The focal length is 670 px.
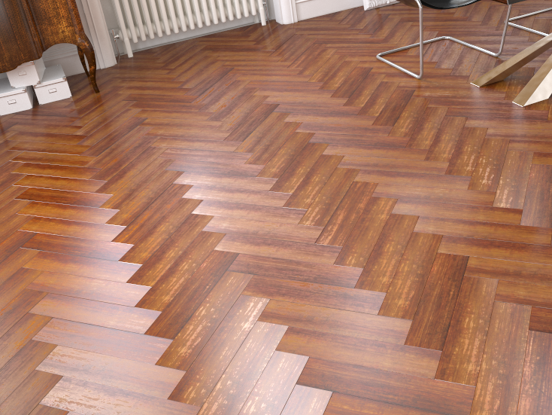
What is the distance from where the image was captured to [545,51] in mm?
4607

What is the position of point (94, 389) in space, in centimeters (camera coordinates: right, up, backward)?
(-63, -64, -237)

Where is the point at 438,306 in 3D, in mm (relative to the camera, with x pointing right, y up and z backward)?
(610, -372, -2473)

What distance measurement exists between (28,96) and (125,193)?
1829 mm

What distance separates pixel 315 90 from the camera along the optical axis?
457 centimetres

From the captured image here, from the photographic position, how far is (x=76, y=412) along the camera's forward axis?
2291 millimetres

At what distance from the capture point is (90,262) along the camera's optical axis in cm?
309

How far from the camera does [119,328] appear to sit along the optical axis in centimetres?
265

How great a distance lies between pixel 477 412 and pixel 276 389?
66 centimetres

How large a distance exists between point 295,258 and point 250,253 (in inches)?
8.6

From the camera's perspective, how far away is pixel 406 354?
7.51 ft

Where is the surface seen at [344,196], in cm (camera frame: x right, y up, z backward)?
(34, 6, -328)

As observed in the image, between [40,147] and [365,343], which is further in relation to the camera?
[40,147]

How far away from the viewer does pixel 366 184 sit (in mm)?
3344

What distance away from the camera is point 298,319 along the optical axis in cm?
253

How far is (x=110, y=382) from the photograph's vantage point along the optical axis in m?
2.39

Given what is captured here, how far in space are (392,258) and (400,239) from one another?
0.14 meters

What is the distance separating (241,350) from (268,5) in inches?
182

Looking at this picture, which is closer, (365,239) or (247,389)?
(247,389)

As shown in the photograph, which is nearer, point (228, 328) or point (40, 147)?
point (228, 328)

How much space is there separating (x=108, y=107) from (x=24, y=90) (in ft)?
2.17

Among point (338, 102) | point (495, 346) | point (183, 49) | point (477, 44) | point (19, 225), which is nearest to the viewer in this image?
point (495, 346)

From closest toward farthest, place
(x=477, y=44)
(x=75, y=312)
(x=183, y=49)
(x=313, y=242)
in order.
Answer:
1. (x=75, y=312)
2. (x=313, y=242)
3. (x=477, y=44)
4. (x=183, y=49)
